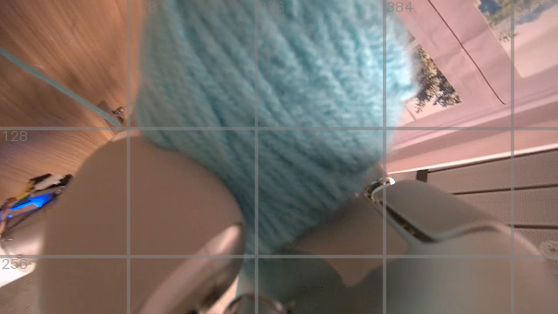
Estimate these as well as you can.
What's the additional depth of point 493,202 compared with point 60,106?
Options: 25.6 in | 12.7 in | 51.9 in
25.6 in
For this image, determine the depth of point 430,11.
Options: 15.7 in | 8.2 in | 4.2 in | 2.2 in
15.7 in
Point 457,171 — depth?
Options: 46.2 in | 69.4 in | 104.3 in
46.2 in
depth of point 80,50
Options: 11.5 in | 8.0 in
11.5 in
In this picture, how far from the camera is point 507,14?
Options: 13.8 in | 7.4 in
13.8 in
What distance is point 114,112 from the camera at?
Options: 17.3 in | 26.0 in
17.3 in
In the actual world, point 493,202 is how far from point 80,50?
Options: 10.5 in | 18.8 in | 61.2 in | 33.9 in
61.2 in
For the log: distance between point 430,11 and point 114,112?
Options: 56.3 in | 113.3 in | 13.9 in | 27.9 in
27.9 in
